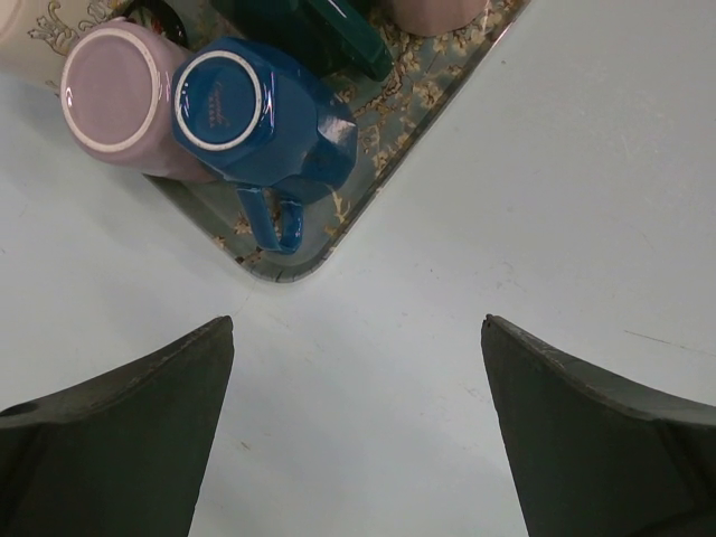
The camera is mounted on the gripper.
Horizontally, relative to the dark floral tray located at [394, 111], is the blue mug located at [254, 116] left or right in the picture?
Left.
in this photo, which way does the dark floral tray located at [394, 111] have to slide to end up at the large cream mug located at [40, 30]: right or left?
Left.
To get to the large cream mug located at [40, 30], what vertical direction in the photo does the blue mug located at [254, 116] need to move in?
Up.
